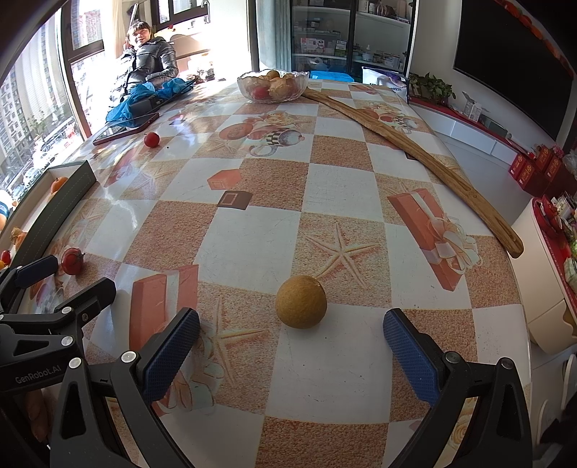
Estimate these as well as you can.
what depth is the surface at <158, 97> at
Answer in cm.
Answer: 35.1 centimeters
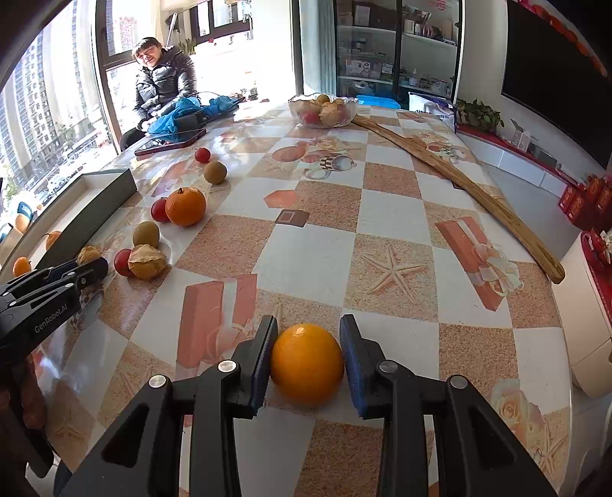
what depth is the surface at <217, 78> at
Answer in cm.
Answer: 119.4 centimeters
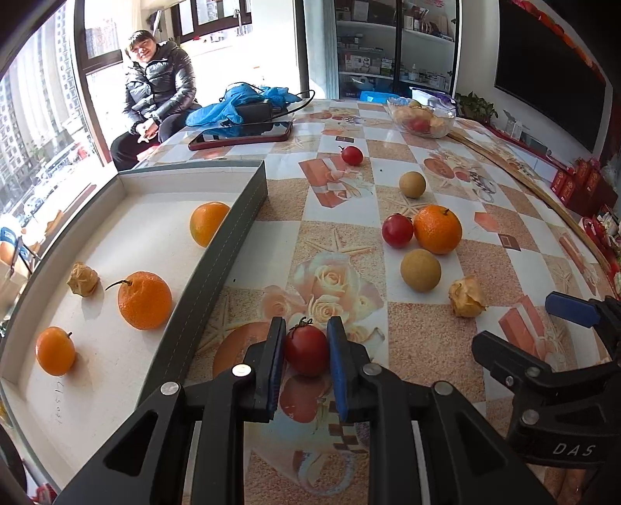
what depth is the surface at <394, 69> at
Answer in cm.
Answer: 122.0 centimeters
